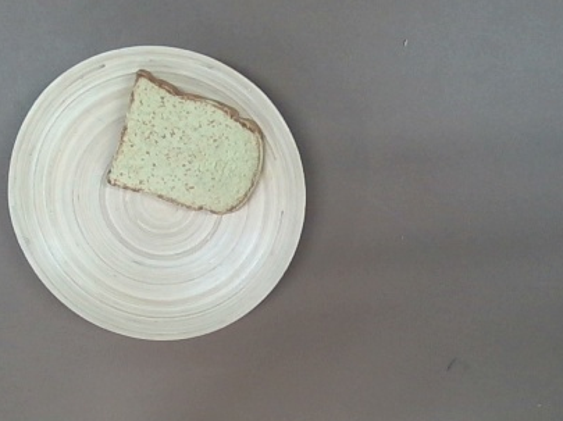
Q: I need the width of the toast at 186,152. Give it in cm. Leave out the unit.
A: 14.2
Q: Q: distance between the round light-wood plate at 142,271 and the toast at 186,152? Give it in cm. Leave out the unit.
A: 14.3
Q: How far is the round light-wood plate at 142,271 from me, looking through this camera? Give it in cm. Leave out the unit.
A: 59.7
